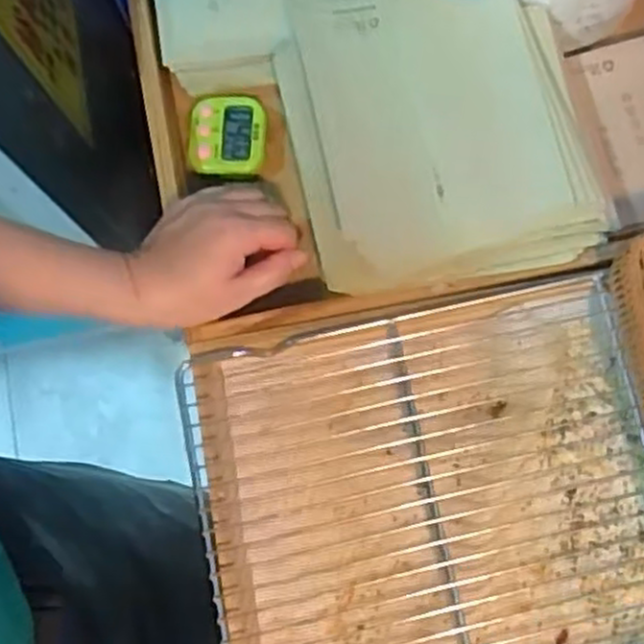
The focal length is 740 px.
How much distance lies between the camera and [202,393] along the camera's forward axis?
1.707 feet

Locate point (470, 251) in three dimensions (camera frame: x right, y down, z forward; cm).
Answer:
(10.2, -4.6, 50.1)

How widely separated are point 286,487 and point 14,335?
32.21 inches

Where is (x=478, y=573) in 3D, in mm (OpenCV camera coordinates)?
(110, 178, 494)

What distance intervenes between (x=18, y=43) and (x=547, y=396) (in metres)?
0.738

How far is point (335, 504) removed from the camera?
20.75 inches

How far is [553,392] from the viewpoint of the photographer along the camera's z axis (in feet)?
1.720

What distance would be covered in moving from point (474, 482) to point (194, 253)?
245mm

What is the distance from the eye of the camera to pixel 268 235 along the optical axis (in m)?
0.518

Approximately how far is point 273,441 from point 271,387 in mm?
42

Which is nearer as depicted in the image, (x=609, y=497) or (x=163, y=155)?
(x=609, y=497)

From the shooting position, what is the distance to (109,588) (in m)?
0.477

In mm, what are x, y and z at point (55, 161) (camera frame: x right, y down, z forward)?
(-341, -202, 1086)

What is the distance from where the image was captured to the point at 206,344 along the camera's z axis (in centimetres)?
53.6

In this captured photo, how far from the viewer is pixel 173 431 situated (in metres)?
1.404

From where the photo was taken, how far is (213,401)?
0.519 m

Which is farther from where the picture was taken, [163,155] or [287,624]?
[163,155]

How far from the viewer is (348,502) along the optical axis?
0.526 metres

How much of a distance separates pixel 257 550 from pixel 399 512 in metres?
0.103

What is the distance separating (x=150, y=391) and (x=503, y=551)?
1.000 m
